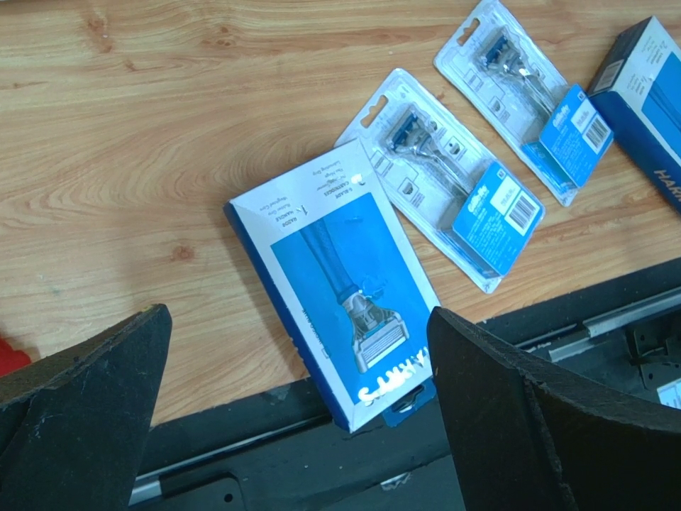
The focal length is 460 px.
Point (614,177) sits 50 centimetres from the camera.
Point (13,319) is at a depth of 28 centimetres.
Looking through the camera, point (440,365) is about 14 centimetres away.
